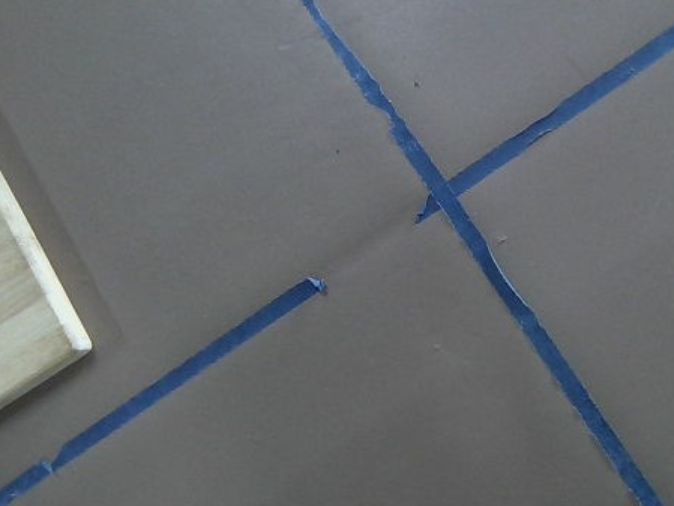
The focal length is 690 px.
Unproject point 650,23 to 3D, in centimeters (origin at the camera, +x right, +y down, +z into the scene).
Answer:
(16.0, -11.7, 34.7)

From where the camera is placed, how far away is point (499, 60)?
36.3 centimetres

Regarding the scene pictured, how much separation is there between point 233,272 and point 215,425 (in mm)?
85

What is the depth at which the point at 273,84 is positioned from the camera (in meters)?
0.388

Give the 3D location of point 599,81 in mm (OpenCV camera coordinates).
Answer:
(135, -88, 351)

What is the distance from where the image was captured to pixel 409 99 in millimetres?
371

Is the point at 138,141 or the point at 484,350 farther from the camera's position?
the point at 138,141

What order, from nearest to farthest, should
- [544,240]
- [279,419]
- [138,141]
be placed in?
[544,240] → [279,419] → [138,141]

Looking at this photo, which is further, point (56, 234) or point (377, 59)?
point (56, 234)

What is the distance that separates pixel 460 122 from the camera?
36.5cm

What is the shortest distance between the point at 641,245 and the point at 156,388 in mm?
270

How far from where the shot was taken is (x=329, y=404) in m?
0.371

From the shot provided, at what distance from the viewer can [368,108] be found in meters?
0.376

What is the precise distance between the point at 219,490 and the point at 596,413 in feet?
0.670

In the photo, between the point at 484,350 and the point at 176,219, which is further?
the point at 176,219

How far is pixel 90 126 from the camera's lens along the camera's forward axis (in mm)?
410

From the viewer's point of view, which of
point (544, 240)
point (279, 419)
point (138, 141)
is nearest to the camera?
point (544, 240)

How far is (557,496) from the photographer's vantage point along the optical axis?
343mm

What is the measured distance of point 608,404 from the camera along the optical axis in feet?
1.116

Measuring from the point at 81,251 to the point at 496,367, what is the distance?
0.241 meters

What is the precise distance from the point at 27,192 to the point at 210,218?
11.3 cm

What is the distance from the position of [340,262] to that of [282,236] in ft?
0.114

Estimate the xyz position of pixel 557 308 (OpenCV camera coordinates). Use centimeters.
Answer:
(11.3, 2.8, 34.8)
